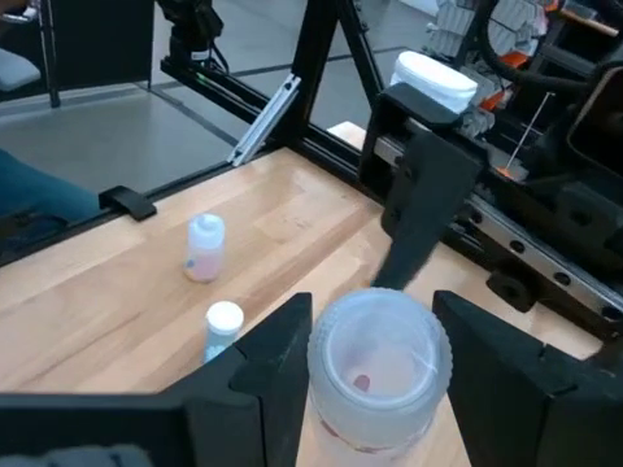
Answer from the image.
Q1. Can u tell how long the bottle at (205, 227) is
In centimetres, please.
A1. 6.5 centimetres

